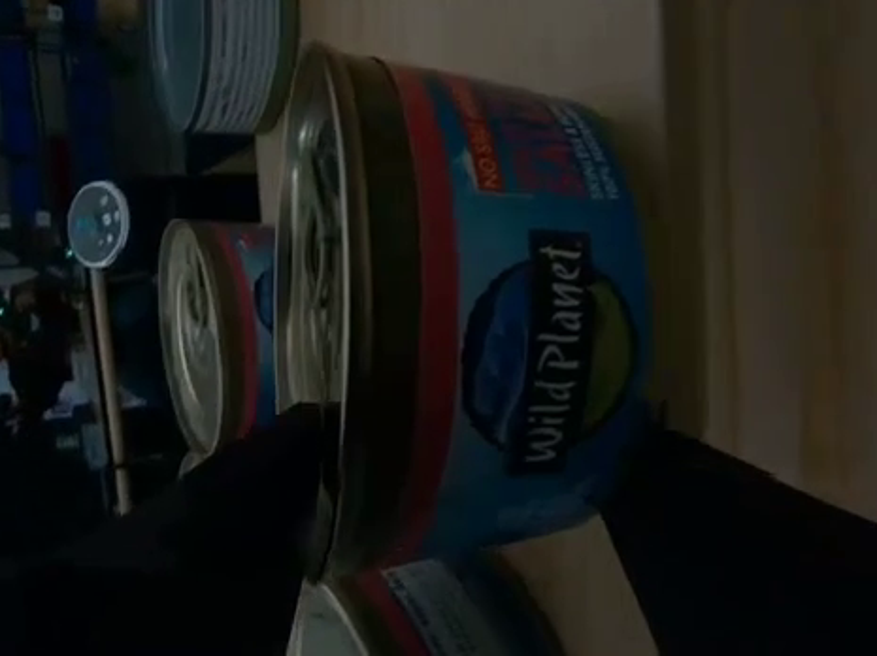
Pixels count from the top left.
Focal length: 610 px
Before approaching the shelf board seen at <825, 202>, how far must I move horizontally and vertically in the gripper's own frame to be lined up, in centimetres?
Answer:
Right: 14 centimetres; up: 2 centimetres.
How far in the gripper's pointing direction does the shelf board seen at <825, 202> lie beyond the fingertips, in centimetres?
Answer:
12 centimetres.
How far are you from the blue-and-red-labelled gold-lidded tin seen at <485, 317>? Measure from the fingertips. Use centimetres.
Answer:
3 centimetres.
